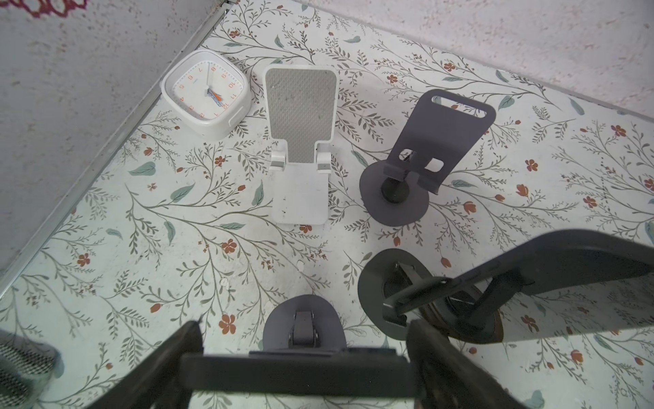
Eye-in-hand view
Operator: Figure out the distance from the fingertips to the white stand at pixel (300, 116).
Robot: about 6.8 inches
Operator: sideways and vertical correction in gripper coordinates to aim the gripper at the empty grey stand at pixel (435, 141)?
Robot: right: 4.3 inches, up: 1.7 inches
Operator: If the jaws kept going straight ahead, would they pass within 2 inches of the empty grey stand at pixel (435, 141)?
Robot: no
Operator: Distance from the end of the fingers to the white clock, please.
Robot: about 11.6 inches
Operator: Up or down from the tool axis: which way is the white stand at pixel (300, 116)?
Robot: up
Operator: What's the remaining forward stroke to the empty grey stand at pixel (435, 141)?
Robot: about 5.5 inches
